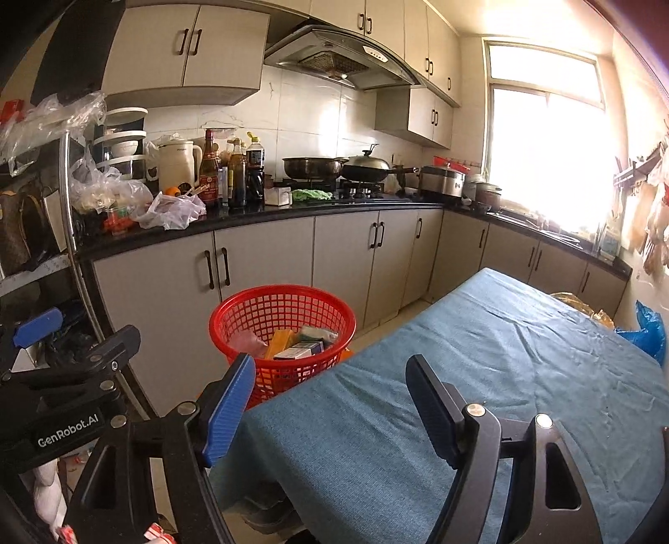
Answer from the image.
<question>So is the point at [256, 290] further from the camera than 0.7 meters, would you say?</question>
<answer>no</answer>
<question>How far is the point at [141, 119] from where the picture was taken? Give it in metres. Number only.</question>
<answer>0.67</answer>
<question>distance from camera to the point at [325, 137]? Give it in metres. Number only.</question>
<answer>1.42</answer>
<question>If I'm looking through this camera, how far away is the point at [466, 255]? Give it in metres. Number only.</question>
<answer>1.60</answer>
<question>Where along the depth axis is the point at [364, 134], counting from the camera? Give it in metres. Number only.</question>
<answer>1.61</answer>
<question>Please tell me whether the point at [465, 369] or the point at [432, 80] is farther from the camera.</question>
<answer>point at [432, 80]</answer>
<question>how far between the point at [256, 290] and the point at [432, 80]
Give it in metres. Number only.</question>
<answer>1.94</answer>
